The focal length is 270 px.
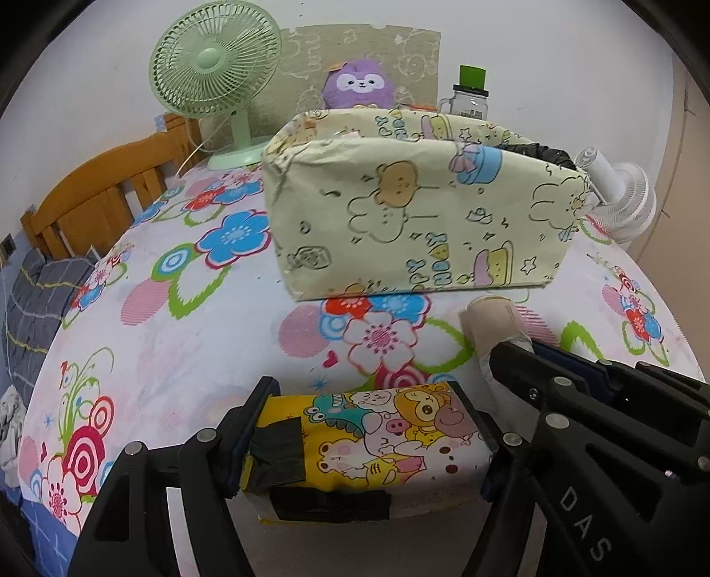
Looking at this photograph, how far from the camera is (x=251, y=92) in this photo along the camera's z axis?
30.7 centimetres

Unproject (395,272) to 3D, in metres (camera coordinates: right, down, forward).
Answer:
(0.022, -0.022, 0.157)

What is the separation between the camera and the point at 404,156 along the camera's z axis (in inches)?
4.12

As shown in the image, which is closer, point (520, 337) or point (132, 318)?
point (520, 337)

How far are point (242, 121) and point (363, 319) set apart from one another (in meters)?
0.479

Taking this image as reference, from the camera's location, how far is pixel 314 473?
65 millimetres

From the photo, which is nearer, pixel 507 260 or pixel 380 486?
pixel 380 486

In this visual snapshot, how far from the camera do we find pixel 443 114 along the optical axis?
20.7cm

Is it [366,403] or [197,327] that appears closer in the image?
[366,403]

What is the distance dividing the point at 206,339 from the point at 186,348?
1.6cm

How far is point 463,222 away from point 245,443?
0.142m

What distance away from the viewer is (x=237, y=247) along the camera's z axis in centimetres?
22.3

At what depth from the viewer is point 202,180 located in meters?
0.372

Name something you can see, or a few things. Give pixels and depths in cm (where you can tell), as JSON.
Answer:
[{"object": "pale yellow fabric storage box", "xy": [422, 213], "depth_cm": 13.0}, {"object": "green desk fan", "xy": [213, 67]}, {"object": "tissue pack", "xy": [368, 440], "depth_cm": 8.0}, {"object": "flowered bedsheet", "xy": [178, 346], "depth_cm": 15.3}, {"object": "wooden headboard", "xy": [98, 195]}]

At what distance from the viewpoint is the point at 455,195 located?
4.81 inches

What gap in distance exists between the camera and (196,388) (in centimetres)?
13.4

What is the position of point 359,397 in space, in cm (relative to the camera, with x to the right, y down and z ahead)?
(0.0, 3.2, 9.8)

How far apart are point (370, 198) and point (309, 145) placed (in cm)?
3.8
